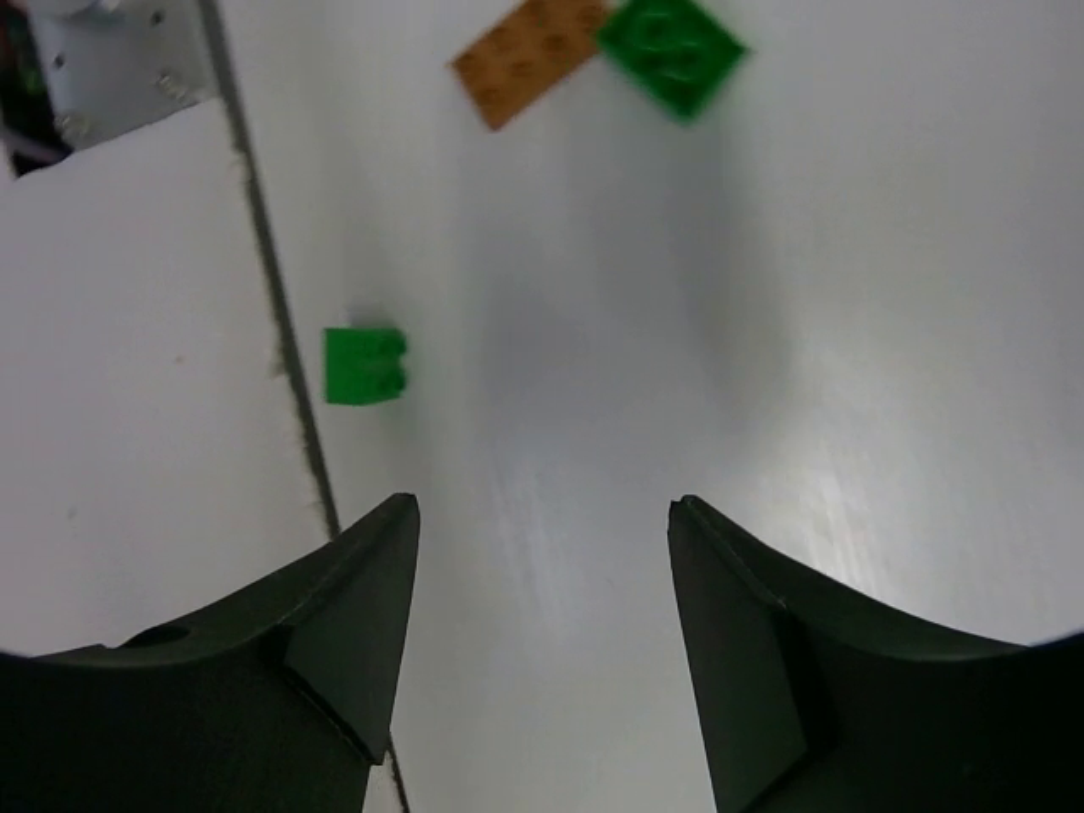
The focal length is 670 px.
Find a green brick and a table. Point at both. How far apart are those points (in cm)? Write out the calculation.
Green brick: at (365, 365), depth: about 27.3 cm
Table: at (813, 339), depth: about 25.3 cm
Difference across the image: about 17.7 cm
Depth difference = 27.3 - 25.3 = 2.0 cm
Straight-line distance = sqrt(difference across the image^2 + depth difference^2) = sqrt(17.7^2 + 2.0^2) = 17.8 cm
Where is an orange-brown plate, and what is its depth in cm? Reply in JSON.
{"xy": [529, 60], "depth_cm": 25.7}
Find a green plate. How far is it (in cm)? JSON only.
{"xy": [673, 51], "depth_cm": 23.4}
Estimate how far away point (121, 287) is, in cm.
32.7
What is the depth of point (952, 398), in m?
0.244
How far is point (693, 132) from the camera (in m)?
0.255
